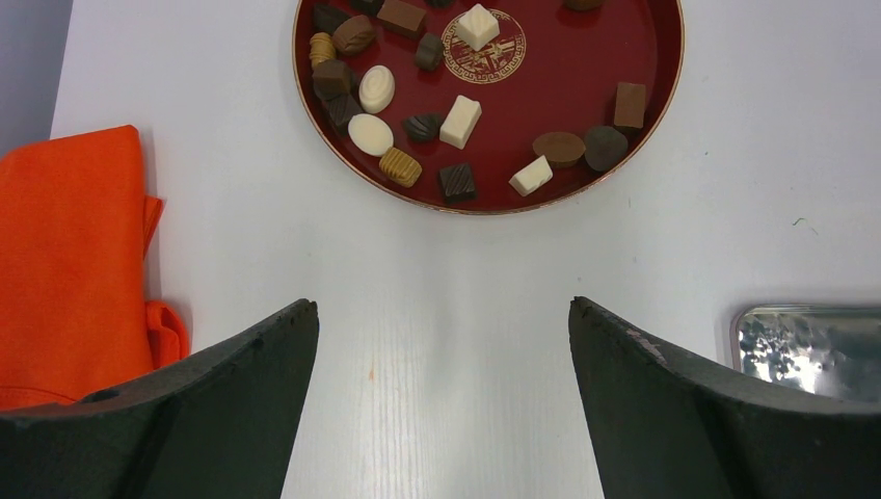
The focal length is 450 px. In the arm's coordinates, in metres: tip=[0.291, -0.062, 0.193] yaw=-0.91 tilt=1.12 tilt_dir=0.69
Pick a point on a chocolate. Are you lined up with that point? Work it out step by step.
Chocolate: pixel (604, 139)
Going straight down, the gripper lands at: (461, 335)
Gap right in the image ~ 0.107 m
Gap up in the image ~ 0.137 m
Image right, in the arm's axes = (cos(yaw), sin(yaw)) = (cos(-0.91), sin(-0.91)) = (0.614, -0.790)
Image up, in the arm's axes = (-sin(yaw), cos(yaw)) = (0.790, 0.614)
Move = gap right * image right + gap up * image up = 0.107 * (0.614, -0.790) + 0.137 * (0.790, 0.614) = (0.174, 0.000) m
Target = tip + move = (0.291, -0.062) + (0.174, 0.000) = (0.465, -0.062) m
Length of the move = sqrt(0.174**2 + 0.000**2) = 0.174 m
Lined up (within 0.02 m)? 0.174 >= 0.02, so no
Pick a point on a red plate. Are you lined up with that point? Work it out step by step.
Red plate: pixel (542, 88)
Going straight down, the gripper lands at: (461, 335)
Gap right in the image ~ 0.068 m
Gap up in the image ~ 0.192 m
Image right, in the arm's axes = (cos(yaw), sin(yaw)) = (cos(-0.91), sin(-0.91)) = (0.614, -0.790)
Image up, in the arm's axes = (-sin(yaw), cos(yaw)) = (0.790, 0.614)
Move = gap right * image right + gap up * image up = 0.068 * (0.614, -0.790) + 0.192 * (0.790, 0.614) = (0.193, 0.064) m
Target = tip + move = (0.291, -0.062) + (0.193, 0.064) = (0.484, 0.002) m
Length of the move = sqrt(0.193**2 + 0.064**2) = 0.203 m
Lined up (within 0.02 m)? 0.203 >= 0.02, so no
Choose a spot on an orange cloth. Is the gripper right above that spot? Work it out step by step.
Orange cloth: pixel (86, 338)
Going straight down, the gripper lands at: (461, 335)
Gap right in the image ~ -0.271 m
Gap up in the image ~ -0.001 m
Image right, in the arm's axes = (cos(yaw), sin(yaw)) = (cos(-0.91), sin(-0.91)) = (0.614, -0.790)
Image up, in the arm's axes = (-sin(yaw), cos(yaw)) = (0.790, 0.614)
Move = gap right * image right + gap up * image up = -0.271 * (0.614, -0.790) + (-0.001) * (0.790, 0.614) = (-0.167, 0.213) m
Target = tip + move = (0.291, -0.062) + (-0.167, 0.213) = (0.124, 0.151) m
Length of the move = sqrt((-0.167)**2 + 0.213**2) = 0.271 m
Lined up (within 0.02 m)? 0.271 >= 0.02, so no
